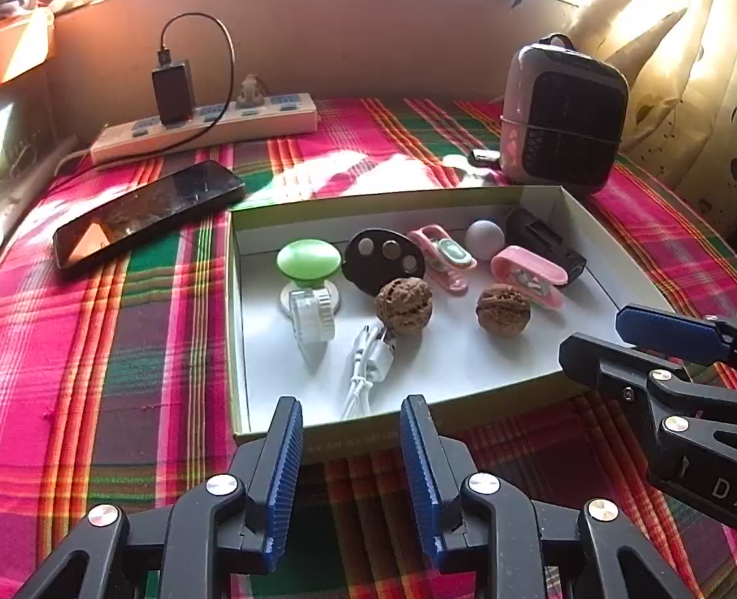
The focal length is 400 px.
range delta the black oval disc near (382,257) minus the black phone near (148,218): -4 centimetres.
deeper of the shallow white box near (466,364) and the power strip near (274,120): The power strip.
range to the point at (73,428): 15 centimetres.
